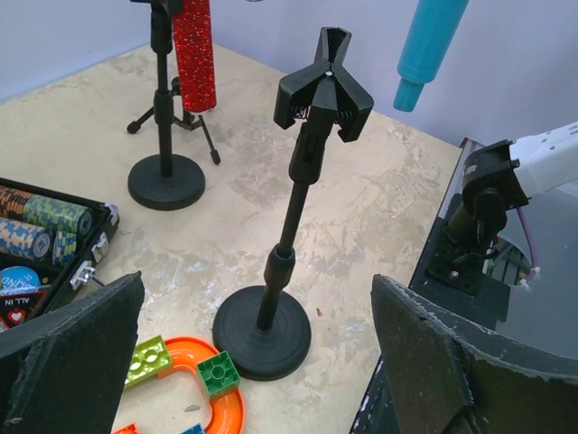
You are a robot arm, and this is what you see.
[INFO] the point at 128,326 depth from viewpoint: 130 mm
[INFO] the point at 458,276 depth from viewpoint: 528 mm
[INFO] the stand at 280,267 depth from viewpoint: 330 mm
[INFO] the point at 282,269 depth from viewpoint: 332 mm
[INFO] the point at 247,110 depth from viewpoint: 742 mm
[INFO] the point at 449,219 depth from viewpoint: 609 mm
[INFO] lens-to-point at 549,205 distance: 689 mm
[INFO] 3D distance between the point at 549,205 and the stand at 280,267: 591 mm
